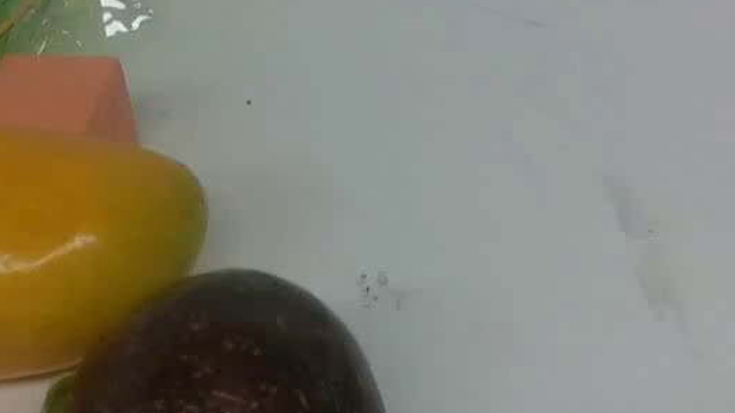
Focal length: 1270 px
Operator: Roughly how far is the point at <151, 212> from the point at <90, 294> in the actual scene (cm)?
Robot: 2.5 cm
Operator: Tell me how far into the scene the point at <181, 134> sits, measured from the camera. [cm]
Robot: 37.9 cm
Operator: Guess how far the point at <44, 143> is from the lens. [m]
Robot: 0.291 m
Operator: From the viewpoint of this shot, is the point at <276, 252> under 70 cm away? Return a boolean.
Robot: True
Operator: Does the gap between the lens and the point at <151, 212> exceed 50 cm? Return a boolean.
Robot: False
